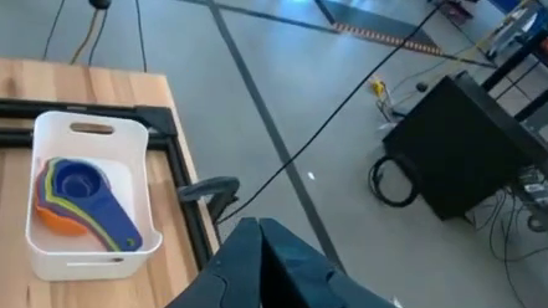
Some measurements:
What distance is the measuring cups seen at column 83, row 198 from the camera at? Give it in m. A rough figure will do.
Approximately 0.41 meters
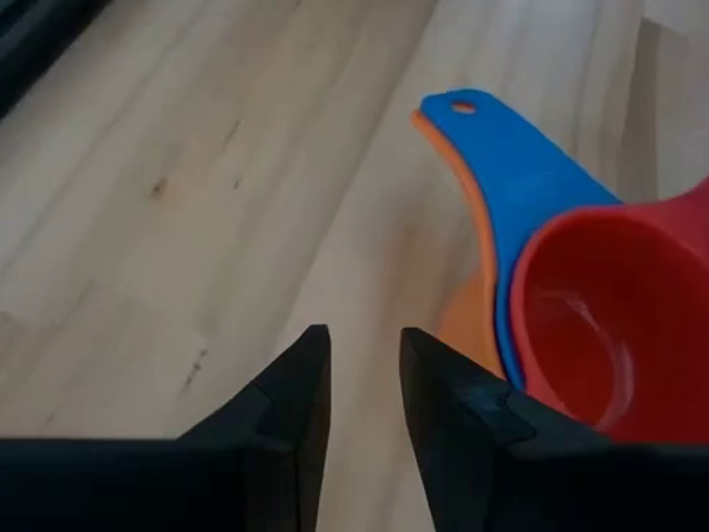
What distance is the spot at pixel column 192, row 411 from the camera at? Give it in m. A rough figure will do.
Approximately 0.15 meters
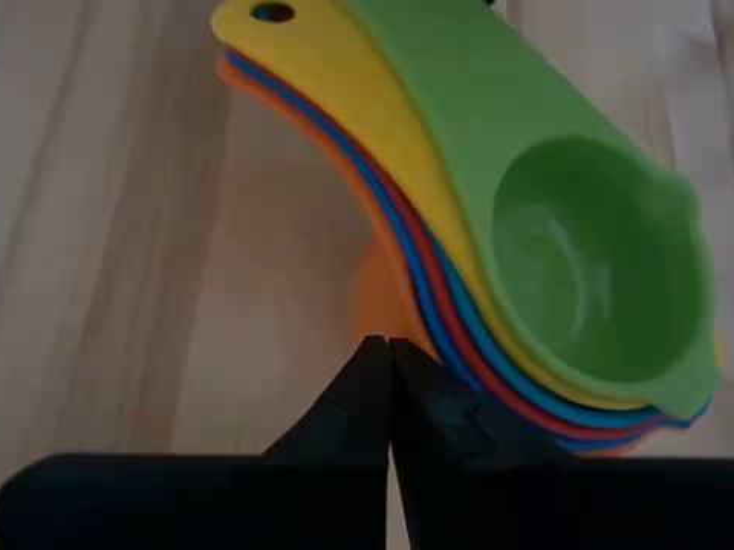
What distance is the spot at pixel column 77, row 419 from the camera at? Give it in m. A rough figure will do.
Approximately 0.12 meters
